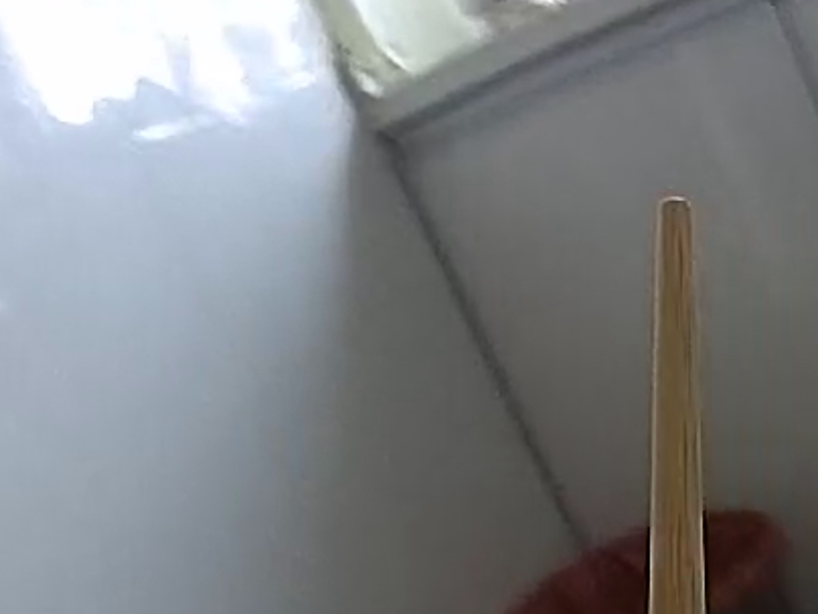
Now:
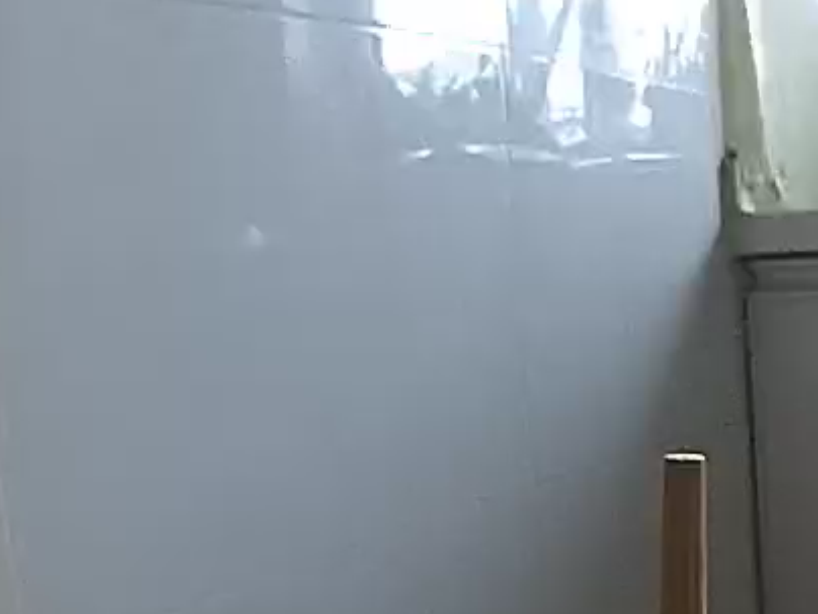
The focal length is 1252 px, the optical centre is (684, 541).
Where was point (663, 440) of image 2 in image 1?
[369, 313]
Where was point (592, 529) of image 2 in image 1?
[325, 414]
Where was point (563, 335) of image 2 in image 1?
[234, 259]
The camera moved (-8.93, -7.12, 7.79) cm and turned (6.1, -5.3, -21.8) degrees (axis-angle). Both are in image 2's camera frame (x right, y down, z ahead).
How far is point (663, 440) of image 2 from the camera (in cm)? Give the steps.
Same point in image 1: (369, 313)
Lens distortion: too large to triangulate
Depth by eye ≈ 99.5 cm
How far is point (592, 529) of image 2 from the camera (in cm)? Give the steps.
Same point in image 1: (325, 414)
Lens distortion: too large to triangulate
Depth by eye ≈ 90.5 cm
